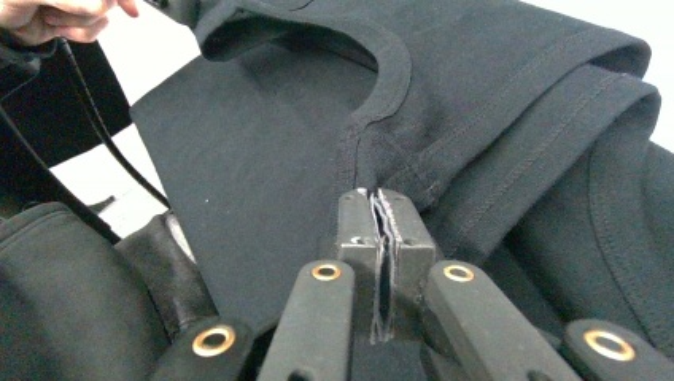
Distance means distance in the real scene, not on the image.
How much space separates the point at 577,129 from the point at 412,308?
0.107 meters

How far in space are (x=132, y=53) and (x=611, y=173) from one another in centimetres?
41.1

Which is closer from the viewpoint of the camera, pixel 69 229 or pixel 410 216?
pixel 410 216

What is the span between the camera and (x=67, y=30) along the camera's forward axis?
273mm

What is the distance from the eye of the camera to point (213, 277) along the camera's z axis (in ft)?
0.654

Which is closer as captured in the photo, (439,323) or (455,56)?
(439,323)

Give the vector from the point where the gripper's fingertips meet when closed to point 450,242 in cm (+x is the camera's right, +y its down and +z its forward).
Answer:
(3.0, 1.1, 0.5)

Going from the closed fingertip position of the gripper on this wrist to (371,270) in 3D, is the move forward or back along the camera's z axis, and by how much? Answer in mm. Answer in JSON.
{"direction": "back", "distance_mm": 35}

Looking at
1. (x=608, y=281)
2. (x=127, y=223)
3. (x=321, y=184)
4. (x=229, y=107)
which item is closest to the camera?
(x=608, y=281)

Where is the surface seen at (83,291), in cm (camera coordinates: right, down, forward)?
(-16.8, 6.7, 22.7)

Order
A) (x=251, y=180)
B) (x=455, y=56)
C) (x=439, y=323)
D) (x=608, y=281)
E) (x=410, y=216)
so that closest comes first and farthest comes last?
(x=439, y=323), (x=410, y=216), (x=608, y=281), (x=455, y=56), (x=251, y=180)

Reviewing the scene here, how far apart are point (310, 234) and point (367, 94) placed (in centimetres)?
9.8

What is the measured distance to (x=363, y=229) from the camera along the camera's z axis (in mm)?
83

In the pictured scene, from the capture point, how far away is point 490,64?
163mm

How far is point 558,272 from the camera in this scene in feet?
0.432

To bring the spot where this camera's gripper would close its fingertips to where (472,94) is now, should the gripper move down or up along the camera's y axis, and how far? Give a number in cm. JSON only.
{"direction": "up", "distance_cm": 5.0}

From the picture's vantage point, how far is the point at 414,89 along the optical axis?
0.537 ft

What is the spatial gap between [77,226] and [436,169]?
28.6 cm

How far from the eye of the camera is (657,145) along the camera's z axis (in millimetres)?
142

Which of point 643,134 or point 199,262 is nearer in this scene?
point 643,134

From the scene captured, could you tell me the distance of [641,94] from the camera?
0.130 metres

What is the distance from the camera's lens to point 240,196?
0.719ft

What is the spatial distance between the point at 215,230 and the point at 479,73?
0.172m

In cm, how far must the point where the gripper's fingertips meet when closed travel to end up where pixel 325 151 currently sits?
10.2

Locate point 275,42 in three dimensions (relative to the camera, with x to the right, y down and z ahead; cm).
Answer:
(-4.9, -11.9, 27.7)

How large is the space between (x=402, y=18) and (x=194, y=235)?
0.182 metres

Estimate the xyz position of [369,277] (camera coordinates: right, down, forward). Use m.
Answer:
(0.007, 0.020, 0.078)
